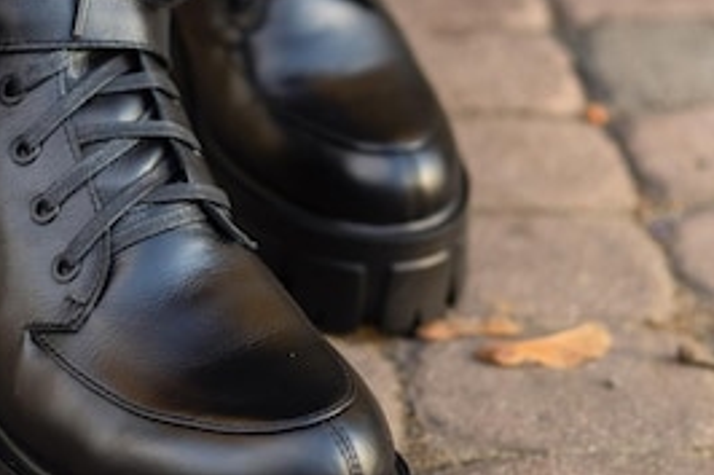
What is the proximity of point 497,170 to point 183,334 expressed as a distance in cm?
78

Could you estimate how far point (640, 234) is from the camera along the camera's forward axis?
1986 mm

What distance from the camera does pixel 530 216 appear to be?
2.01 metres

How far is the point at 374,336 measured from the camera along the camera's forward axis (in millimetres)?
1782

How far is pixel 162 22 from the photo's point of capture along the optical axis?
4.98 ft

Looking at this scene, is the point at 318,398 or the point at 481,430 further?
the point at 481,430

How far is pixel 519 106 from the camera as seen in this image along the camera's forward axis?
223cm

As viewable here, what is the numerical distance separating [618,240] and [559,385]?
29cm

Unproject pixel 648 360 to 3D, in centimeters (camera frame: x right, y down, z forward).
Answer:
(26, 11, 177)

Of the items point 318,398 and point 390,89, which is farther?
point 390,89

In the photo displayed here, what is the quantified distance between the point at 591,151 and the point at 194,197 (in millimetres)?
789

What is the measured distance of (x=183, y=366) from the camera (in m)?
1.35

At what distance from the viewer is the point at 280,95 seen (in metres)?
1.77

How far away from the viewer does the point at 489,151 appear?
2.13 meters

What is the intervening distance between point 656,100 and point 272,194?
0.66 metres

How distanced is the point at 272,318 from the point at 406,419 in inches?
11.3

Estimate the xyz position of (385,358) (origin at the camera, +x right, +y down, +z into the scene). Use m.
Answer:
(0.02, 0.11, 1.75)

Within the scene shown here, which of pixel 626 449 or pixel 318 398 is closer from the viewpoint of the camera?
pixel 318 398

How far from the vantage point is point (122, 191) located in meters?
1.42

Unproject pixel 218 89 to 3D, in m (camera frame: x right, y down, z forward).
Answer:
(-0.13, -0.14, 1.81)

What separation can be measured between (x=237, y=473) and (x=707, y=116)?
3.58ft
